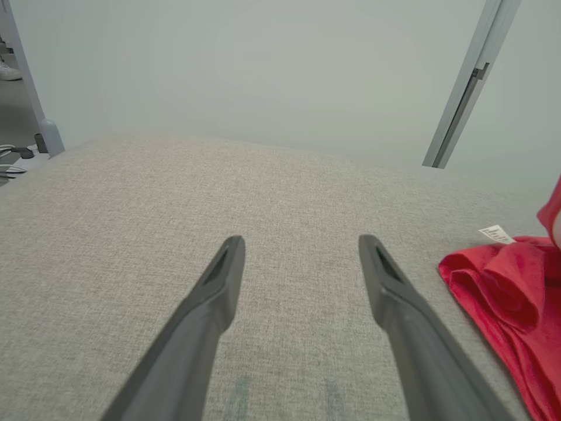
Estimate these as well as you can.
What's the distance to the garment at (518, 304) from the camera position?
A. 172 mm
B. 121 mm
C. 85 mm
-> A
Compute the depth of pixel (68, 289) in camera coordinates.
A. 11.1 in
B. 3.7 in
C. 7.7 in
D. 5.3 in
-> C
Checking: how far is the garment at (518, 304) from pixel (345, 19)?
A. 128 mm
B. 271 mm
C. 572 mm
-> C
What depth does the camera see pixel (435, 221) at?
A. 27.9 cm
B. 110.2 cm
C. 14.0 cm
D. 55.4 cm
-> A
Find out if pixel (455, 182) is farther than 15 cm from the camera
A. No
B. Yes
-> B
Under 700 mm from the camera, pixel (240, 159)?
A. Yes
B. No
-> A
